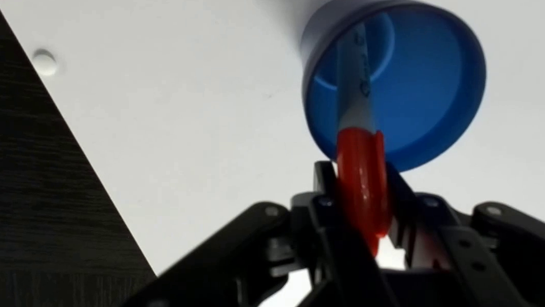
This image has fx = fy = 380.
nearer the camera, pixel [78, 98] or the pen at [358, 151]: the pen at [358, 151]
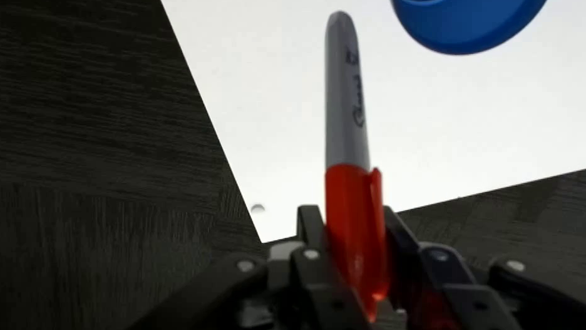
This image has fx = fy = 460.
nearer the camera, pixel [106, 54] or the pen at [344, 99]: the pen at [344, 99]
